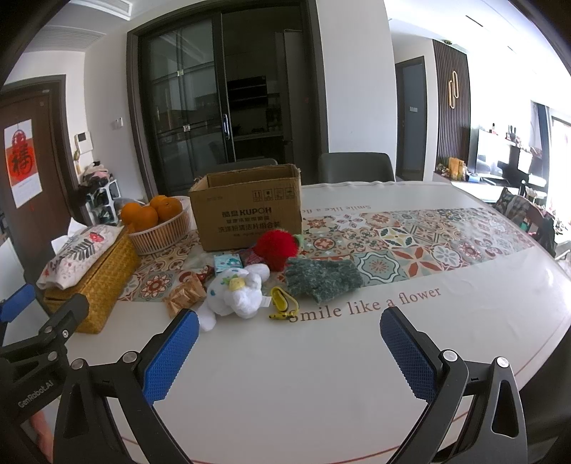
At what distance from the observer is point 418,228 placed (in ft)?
1.680

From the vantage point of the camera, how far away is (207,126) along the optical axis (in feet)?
4.838

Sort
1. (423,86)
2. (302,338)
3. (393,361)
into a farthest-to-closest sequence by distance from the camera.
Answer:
1. (423,86)
2. (302,338)
3. (393,361)

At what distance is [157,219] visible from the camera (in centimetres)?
49.6

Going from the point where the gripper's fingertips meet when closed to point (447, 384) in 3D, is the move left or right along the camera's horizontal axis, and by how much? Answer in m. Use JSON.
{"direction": "right", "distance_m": 0.050}

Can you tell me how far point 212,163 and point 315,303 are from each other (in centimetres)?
165.7

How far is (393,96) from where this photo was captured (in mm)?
1297

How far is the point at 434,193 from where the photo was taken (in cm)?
72.9

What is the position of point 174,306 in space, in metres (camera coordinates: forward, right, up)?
(0.326, -0.193, -0.103)

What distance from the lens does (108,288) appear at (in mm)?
337

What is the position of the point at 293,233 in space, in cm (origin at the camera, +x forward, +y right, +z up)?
(47.4, 1.0, 2.7)

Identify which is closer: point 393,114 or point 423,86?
point 393,114

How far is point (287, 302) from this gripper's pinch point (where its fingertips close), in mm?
200

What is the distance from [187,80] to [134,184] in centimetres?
100.4

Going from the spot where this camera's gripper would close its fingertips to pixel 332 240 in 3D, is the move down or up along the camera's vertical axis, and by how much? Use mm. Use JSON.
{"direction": "up", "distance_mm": 50}

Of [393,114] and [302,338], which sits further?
[393,114]

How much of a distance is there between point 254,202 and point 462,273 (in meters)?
0.461

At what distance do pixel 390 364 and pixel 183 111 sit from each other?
1.944m

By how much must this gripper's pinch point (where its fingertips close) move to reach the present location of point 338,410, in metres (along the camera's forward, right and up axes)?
(0.068, 0.056, -0.152)

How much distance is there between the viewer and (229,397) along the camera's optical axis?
0.217 meters

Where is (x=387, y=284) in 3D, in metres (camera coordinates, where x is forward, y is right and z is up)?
(0.362, 0.175, -0.069)

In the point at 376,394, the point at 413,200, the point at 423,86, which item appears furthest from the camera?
the point at 423,86

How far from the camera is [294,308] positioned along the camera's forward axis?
0.327m

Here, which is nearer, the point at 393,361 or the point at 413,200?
the point at 393,361

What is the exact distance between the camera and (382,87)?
4.143 ft

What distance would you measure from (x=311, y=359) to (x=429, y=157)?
3.216 m

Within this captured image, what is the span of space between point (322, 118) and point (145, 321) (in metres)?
1.609
